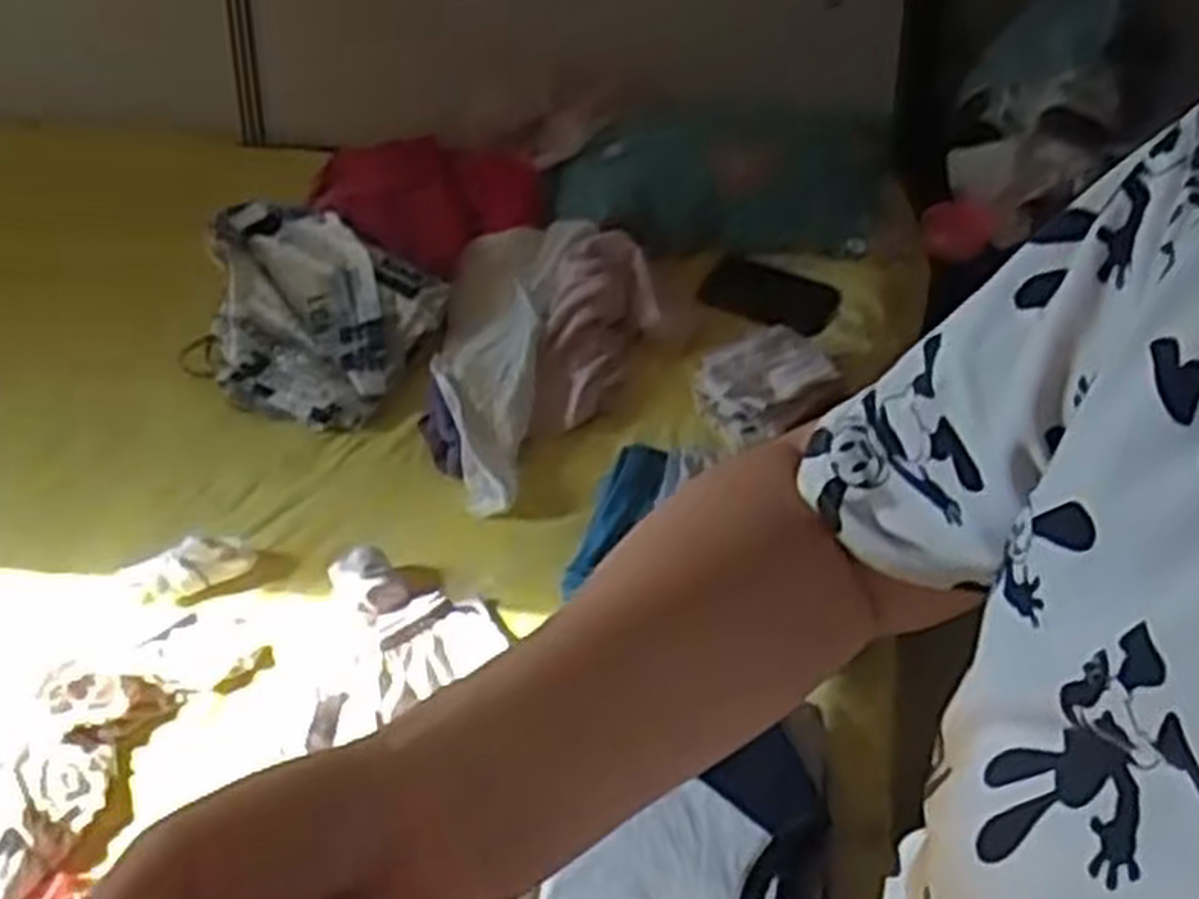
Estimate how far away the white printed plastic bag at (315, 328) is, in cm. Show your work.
Opposite edges: (210, 248), (445, 310)
True size ~ 28.3 cm
Size in pixels = sqrt((445 - 210)**2 + (310 - 248)**2) = 243 px
Focal length ~ 1160 px
Distance = focal length * true size / size in pixels = 1160 * 28.3 / 243 = 135.1 cm
